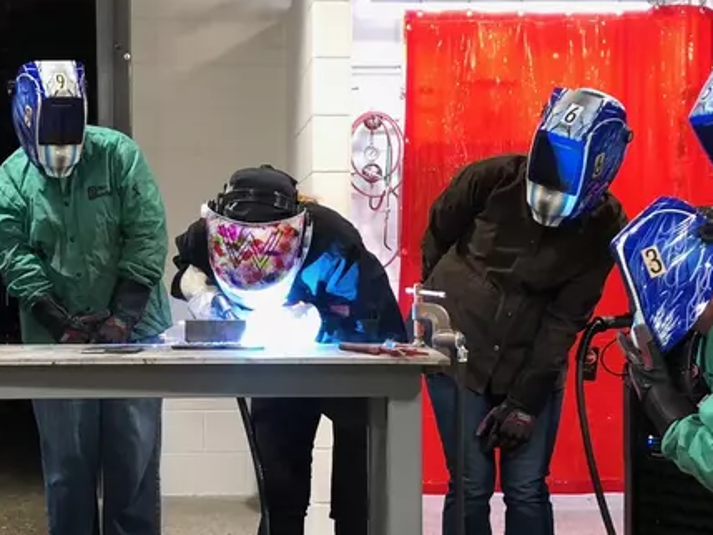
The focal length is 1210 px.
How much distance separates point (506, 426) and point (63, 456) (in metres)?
1.19

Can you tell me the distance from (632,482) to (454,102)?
1.81m

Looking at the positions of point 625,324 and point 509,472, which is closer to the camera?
point 625,324

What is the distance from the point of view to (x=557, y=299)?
2714mm

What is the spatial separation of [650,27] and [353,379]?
2.84 metres

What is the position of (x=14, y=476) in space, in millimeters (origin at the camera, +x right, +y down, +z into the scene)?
(-1587, 966, 5444)

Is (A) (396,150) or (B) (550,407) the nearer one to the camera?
(B) (550,407)

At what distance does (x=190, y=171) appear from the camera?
183 inches

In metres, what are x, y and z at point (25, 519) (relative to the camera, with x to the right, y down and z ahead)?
(-1.25, 0.95, 4.44)

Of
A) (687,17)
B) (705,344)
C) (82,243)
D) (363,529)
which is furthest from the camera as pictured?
(687,17)

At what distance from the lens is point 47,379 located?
1915 mm

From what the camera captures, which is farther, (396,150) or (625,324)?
(396,150)

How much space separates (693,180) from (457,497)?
2609 millimetres

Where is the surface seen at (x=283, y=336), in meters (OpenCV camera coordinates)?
(-0.14, 0.13, 2.35)

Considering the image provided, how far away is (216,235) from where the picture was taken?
226 cm

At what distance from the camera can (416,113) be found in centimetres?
437

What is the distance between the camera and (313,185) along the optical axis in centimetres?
372

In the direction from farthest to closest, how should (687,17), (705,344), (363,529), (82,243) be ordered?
(687,17) → (82,243) → (363,529) → (705,344)

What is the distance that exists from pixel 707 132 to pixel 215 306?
1.04 metres

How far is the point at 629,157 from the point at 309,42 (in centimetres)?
131

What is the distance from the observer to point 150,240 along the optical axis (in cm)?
317

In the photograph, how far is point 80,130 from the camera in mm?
3010

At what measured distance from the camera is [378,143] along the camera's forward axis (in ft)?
15.0
